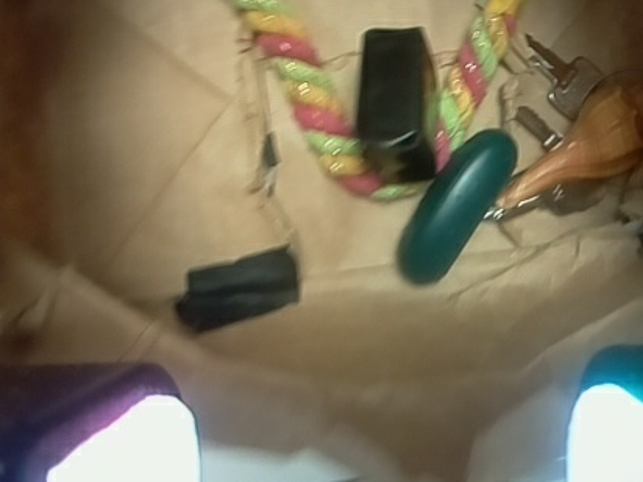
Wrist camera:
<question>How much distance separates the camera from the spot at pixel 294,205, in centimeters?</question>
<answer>Estimated at 21.8 cm.</answer>
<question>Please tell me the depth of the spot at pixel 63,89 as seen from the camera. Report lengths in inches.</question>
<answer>It's roughly 8.2 in from the lens.</answer>
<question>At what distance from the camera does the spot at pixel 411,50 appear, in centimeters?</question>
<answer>Roughly 17.1 cm.</answer>
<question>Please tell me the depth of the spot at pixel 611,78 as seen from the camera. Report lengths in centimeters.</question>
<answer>Close to 20.0 cm.</answer>
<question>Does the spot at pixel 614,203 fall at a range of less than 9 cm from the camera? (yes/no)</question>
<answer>No.</answer>
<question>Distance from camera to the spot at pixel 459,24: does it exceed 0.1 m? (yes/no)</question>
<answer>Yes.</answer>
